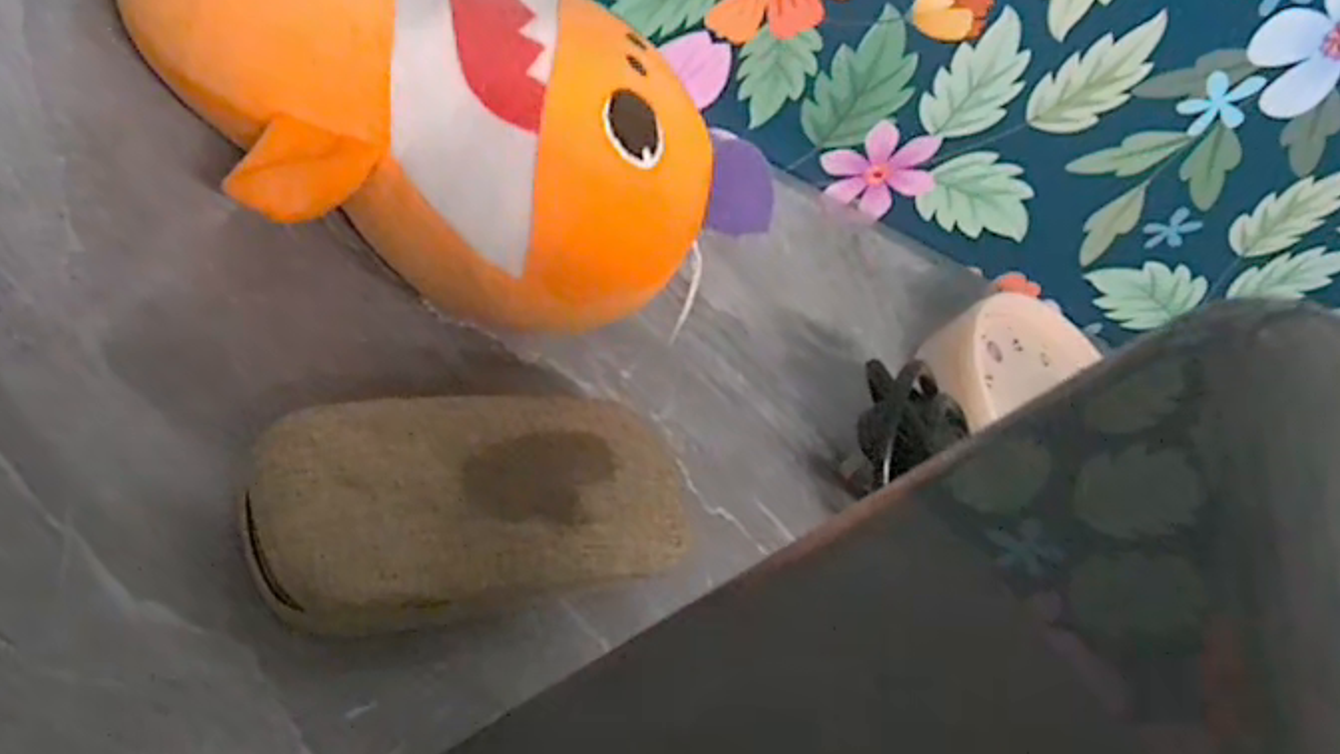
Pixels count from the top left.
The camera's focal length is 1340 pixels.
> Does the brown sponge measure less than 90 millimeters from side to side? Write 1 for yes and 0 for no.
1
> Estimate the true distance between the brown sponge at column 423, row 513 and the orange toy fish at column 449, row 106. (Unit: millimeters)
112
> How much distance separates the camera from the brown sponge in millimeters?
376
> How far does the camera sit from the orange toy fish in millimeters?
390
